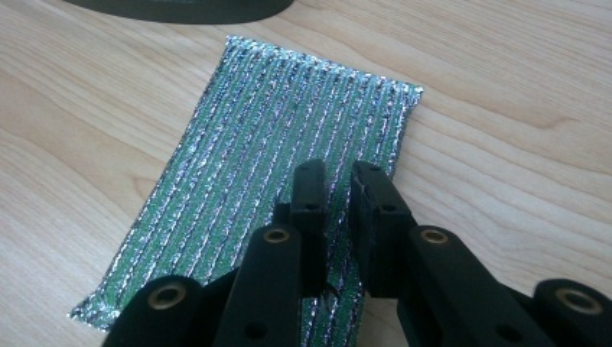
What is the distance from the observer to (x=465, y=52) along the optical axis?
0.161m

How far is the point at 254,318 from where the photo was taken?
1.95 inches

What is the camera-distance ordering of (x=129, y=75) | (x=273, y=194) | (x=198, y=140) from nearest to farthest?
1. (x=273, y=194)
2. (x=198, y=140)
3. (x=129, y=75)

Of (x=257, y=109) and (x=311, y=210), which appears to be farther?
(x=257, y=109)

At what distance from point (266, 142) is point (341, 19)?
90mm

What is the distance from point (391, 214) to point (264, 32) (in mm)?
132

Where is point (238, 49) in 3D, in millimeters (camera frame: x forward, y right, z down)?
(159, -34, -63)

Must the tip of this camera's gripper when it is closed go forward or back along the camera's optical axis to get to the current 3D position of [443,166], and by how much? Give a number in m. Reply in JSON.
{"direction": "forward", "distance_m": 0.024}

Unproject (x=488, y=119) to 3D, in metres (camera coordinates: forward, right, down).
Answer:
(0.146, 0.085, -0.025)

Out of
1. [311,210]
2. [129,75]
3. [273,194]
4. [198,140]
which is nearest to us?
[311,210]

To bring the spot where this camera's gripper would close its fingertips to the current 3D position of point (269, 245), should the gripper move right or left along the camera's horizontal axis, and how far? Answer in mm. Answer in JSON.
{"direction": "left", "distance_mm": 17}

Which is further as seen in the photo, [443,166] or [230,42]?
[230,42]

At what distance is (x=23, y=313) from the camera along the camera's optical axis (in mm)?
115

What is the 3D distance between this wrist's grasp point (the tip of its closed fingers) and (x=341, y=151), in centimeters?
1.9

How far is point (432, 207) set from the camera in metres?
0.130

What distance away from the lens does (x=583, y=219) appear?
5.02 inches

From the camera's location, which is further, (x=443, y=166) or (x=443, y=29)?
(x=443, y=29)

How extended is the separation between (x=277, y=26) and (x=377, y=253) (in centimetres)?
13.8

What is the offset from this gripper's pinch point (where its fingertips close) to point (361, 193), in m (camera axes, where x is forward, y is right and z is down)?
(-0.025, 0.007, -0.001)

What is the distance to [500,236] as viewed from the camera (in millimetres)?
125

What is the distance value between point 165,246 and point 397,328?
0.284 feet

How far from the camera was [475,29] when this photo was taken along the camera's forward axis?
167 millimetres

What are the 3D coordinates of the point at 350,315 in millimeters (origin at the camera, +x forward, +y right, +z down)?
(91, 13, 42)

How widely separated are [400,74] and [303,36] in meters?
0.054

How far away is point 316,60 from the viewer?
15.3cm

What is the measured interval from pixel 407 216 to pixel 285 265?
32mm

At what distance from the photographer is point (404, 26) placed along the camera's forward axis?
0.167m
